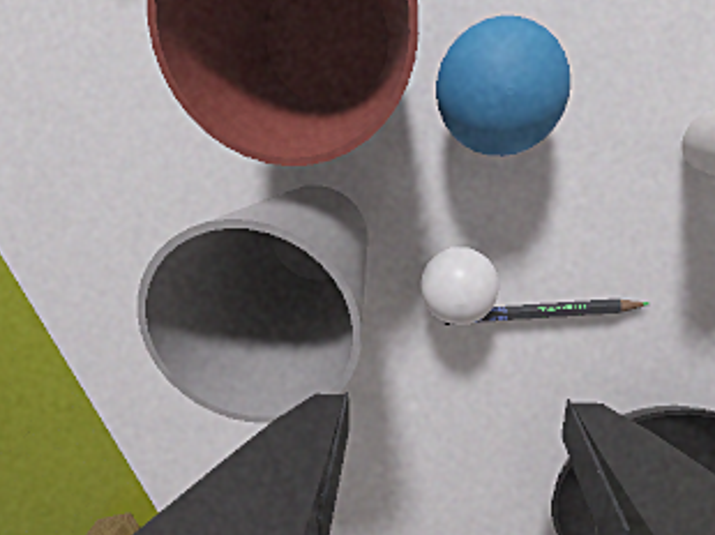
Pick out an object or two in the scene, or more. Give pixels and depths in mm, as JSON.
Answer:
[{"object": "cup", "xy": [259, 305], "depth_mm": 252}, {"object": "ball", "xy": [503, 86], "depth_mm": 190}, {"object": "pencil", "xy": [561, 310], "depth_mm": 269}]

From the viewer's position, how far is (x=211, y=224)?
0.558ft

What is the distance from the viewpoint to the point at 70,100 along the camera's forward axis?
277mm

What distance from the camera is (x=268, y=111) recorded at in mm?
224

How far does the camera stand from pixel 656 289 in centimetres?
26.5

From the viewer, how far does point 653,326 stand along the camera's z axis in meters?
0.272

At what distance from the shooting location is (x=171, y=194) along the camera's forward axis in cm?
28.7

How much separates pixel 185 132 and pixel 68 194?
0.080 meters

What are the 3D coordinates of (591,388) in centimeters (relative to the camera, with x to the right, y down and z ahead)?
(13.9, 7.1, 29.2)

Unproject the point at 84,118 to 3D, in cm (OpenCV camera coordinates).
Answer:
(-14.0, -7.7, 27.9)

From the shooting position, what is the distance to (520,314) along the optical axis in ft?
0.896

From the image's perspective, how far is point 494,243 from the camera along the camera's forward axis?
270mm
